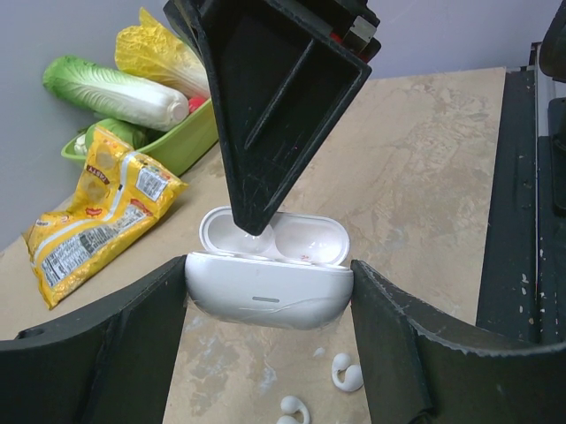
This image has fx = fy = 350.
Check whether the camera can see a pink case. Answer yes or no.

No

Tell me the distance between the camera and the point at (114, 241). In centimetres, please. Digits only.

45.3

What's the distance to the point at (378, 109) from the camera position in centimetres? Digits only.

54.6

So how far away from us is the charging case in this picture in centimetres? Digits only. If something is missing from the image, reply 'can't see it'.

12.7

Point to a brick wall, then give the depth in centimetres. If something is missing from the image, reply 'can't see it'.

can't see it

